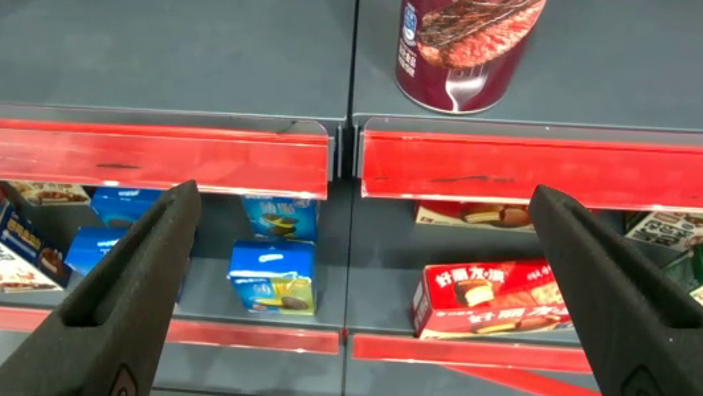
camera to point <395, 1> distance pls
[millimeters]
289
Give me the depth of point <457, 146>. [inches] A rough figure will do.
9
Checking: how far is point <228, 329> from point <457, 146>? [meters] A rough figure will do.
0.44
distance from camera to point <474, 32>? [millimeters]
195
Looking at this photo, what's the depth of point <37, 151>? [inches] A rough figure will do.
10
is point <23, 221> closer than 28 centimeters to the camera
nope
